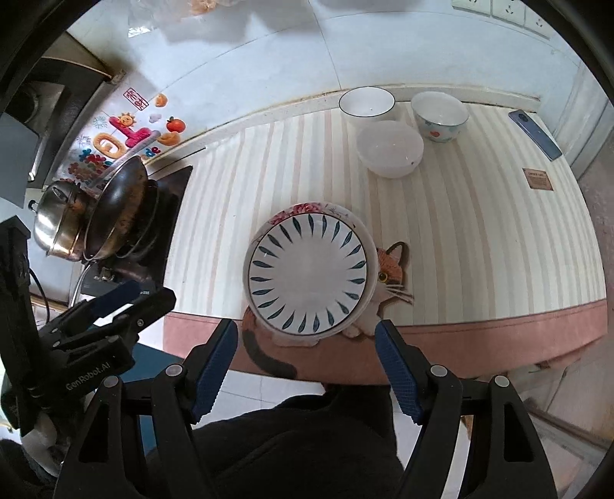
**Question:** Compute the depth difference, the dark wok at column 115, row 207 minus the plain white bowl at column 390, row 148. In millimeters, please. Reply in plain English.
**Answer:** Around 138mm deeper.

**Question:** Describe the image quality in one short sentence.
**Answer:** The image is evenly lit and mostly clear, with wide-angle distortion and dark corners.

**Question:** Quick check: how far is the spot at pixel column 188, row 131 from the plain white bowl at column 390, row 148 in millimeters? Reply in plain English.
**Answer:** My estimate is 514mm.

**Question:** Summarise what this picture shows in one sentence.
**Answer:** A robot gripper faces a table with a striped cover holding bowls, a patterned plate and a phone, with pots and a pan on a stove to the left.

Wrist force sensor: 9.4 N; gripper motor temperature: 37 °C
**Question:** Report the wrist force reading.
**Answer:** 9.4 N

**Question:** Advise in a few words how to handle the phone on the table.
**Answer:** Grip it gently by its edges.

